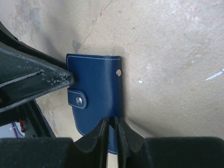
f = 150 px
the spot at pixel (179, 35) depth from viewpoint - 10.9 cm
range to the spot at pixel (107, 36) - 15.4 cm
the holder at (98, 84) depth (from camera) - 15.6 cm
the spot at pixel (78, 79) vs the spot at pixel (150, 66) nearer - The spot at pixel (150, 66)
the spot at pixel (84, 108) camera depth - 17.8 cm
the spot at pixel (179, 136) camera depth - 12.4 cm
viewer distance to the spot at pixel (142, 9) - 12.4 cm
